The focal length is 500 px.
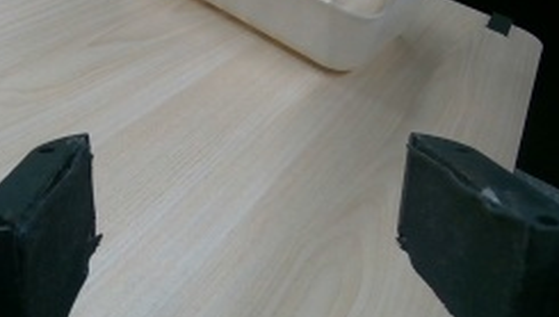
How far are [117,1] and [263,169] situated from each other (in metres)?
0.187

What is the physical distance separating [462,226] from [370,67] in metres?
0.309

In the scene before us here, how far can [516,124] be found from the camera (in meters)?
0.375

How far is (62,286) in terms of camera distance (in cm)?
7.8

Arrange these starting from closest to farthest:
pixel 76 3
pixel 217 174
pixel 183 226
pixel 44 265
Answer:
1. pixel 44 265
2. pixel 183 226
3. pixel 217 174
4. pixel 76 3

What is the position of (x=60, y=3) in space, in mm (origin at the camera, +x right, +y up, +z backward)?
(-155, 110, -327)

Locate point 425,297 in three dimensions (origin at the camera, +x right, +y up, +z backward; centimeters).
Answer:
(6.4, -6.2, -23.5)

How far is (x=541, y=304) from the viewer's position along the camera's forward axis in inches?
3.04

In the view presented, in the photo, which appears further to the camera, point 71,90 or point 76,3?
point 76,3

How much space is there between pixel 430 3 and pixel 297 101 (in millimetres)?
264

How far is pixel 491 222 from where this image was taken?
0.080 m

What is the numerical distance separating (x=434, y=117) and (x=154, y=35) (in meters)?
0.200

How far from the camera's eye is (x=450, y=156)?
0.094 meters

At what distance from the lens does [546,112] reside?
125.2cm

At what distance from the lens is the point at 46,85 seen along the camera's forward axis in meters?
0.262

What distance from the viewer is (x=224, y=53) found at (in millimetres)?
339

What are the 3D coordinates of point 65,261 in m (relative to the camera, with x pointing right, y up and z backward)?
(-0.036, -0.017, -0.079)

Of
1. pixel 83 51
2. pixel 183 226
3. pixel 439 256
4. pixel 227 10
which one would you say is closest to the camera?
pixel 439 256

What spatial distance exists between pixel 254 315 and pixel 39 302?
0.140 m

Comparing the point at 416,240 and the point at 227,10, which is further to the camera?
the point at 227,10

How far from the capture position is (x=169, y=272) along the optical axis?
0.202 m

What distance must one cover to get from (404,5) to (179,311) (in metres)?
0.276

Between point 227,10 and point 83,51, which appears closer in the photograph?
point 83,51
